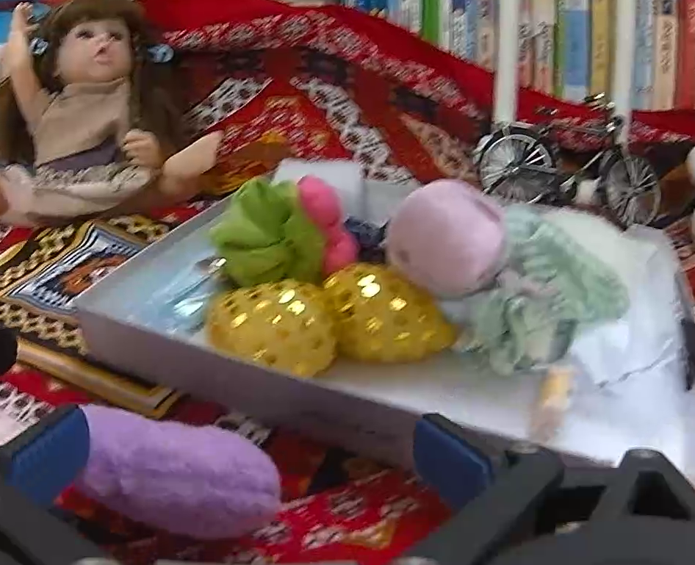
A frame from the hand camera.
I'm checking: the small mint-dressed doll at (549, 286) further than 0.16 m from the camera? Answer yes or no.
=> Yes.
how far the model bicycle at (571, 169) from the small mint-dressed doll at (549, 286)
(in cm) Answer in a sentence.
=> The model bicycle at (571, 169) and the small mint-dressed doll at (549, 286) sit about 25.0 cm from each other.
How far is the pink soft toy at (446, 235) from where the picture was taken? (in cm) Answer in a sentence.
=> Measured from the camera, the pink soft toy at (446, 235) is 24.2 cm away.
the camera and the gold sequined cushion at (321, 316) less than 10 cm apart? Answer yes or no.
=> No.
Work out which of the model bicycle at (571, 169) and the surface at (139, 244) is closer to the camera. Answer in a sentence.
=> For the model bicycle at (571, 169) versus the surface at (139, 244), closer to the camera is the surface at (139, 244).
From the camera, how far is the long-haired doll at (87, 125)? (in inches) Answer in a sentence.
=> The long-haired doll at (87, 125) lies at roughly 15.5 in from the camera.
